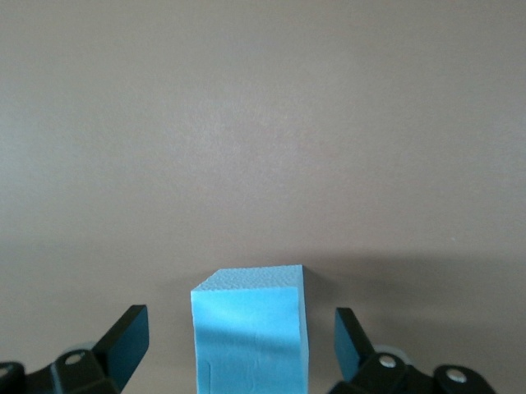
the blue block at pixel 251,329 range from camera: 0.152 m
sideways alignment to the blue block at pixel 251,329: 0.004 m right
